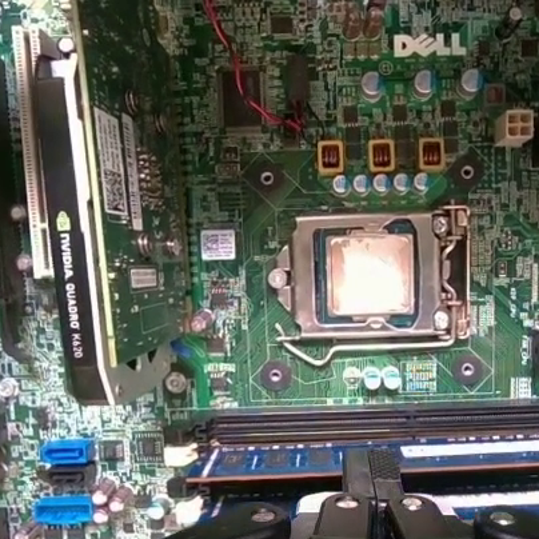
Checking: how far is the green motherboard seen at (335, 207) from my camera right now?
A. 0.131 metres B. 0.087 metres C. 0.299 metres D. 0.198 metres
D

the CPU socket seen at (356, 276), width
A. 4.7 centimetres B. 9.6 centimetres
A

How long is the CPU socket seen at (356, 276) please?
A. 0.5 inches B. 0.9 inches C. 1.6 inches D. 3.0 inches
D

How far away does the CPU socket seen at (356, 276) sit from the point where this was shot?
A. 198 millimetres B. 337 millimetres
A

